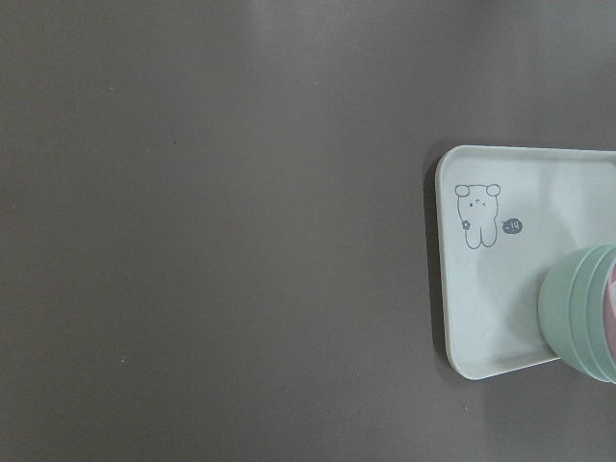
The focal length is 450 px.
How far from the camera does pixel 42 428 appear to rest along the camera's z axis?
0.280 metres

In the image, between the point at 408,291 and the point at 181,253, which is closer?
the point at 181,253

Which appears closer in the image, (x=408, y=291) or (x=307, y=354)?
(x=307, y=354)

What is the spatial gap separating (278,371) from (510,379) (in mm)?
255

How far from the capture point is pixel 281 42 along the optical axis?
1.177 feet

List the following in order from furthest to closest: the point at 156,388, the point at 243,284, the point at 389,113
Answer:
the point at 389,113 > the point at 243,284 > the point at 156,388

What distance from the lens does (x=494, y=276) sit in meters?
0.447

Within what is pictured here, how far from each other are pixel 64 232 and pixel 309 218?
6.90 inches

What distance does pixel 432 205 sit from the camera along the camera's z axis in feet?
1.374

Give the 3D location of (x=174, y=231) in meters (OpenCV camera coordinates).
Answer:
(-0.095, -0.002, 0.319)

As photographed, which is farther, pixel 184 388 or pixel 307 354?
pixel 307 354

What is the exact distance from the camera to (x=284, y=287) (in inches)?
13.89

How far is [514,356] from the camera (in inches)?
17.88

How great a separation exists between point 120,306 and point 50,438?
91 millimetres

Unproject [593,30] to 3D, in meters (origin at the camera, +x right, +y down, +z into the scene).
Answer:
(0.340, -0.243, 0.531)

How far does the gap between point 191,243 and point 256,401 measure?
12.9 centimetres

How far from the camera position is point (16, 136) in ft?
0.916

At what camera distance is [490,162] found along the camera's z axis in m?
0.450

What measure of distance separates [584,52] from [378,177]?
1.099 feet

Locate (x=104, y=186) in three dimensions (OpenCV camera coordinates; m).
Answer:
(-0.137, -0.032, 0.300)

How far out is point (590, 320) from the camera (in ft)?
1.304

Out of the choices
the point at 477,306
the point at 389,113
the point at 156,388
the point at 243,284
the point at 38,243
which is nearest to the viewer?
the point at 38,243

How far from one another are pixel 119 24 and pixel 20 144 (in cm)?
10.5
